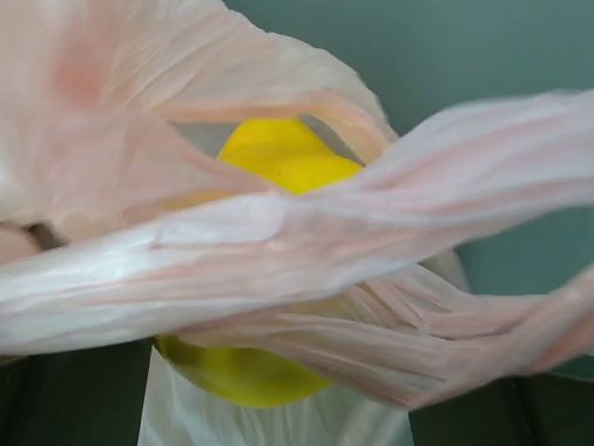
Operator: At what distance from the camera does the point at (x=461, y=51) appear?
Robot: approx. 19.0 centimetres
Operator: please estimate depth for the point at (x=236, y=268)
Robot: approx. 8.6 centimetres
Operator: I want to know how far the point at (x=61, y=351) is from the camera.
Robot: approx. 7.5 centimetres
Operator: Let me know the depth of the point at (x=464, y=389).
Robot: approx. 7.0 centimetres
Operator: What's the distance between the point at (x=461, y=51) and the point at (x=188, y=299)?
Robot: approx. 16.2 centimetres
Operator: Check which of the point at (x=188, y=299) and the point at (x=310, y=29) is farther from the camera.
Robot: the point at (x=310, y=29)
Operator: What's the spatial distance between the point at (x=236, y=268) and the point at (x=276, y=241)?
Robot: approx. 0.9 centimetres
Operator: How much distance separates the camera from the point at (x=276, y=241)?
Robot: approx. 8.7 centimetres
